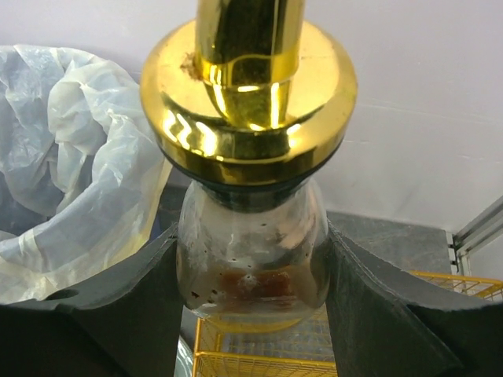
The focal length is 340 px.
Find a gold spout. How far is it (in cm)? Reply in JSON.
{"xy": [248, 80], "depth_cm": 6.8}
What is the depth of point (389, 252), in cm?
54.9
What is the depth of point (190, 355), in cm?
43.9
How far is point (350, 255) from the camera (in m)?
0.101
